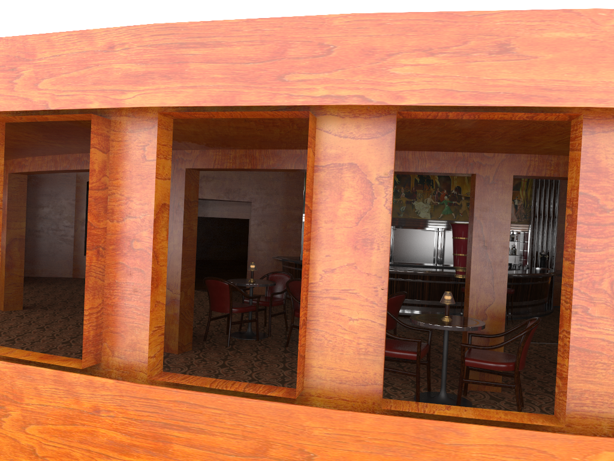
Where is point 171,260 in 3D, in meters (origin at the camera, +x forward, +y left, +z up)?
(5.91, 1.51, -0.25)

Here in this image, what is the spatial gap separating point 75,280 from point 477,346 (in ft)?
33.8

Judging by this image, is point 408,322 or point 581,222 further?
point 408,322

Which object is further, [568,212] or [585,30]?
[568,212]

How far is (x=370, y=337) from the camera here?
2.75 m

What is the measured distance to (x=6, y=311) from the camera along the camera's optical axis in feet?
26.0

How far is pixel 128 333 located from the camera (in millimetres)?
3099

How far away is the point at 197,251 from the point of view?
1039 inches

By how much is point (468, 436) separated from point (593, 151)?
1.48 meters

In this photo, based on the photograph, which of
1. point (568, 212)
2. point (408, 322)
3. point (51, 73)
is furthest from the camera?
point (408, 322)

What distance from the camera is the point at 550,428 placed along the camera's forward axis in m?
2.61

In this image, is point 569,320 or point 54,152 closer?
point 569,320

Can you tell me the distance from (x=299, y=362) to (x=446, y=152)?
3.08 meters

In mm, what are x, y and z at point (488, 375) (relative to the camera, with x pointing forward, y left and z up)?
(5036, -1724, -1302)

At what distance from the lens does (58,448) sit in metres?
3.00

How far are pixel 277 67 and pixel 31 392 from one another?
2293 millimetres

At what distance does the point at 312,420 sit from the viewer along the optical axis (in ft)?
8.51

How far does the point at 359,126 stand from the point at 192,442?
6.06 feet

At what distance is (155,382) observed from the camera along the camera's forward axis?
3.05 metres

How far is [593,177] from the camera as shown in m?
2.57

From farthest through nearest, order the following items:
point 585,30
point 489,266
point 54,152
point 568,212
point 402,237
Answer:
1. point 402,237
2. point 54,152
3. point 489,266
4. point 568,212
5. point 585,30

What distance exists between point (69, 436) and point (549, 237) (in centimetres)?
1391

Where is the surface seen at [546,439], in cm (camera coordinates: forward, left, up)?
(241, -108, -91)
